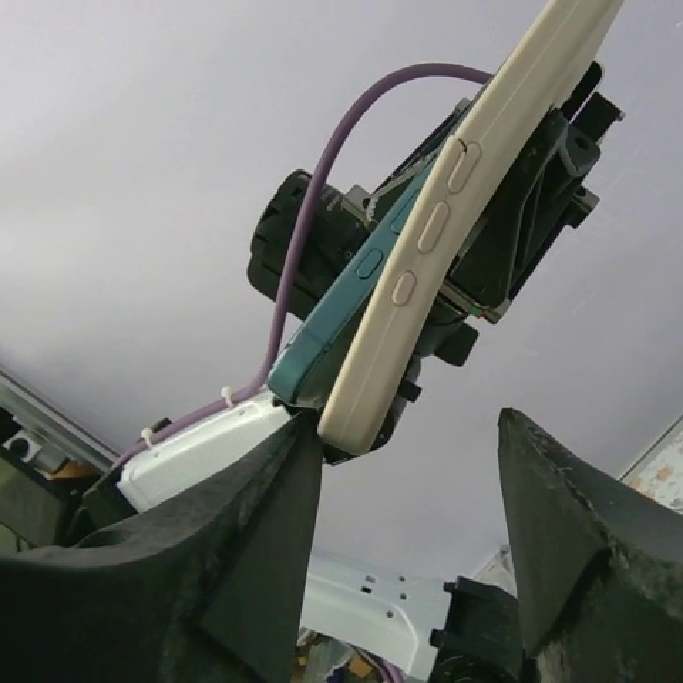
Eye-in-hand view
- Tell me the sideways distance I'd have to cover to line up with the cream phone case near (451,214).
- Right by 1.0 centimetres
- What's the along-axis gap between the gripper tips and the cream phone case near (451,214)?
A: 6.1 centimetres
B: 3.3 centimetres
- B
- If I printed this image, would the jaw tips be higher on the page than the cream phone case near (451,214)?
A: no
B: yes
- A
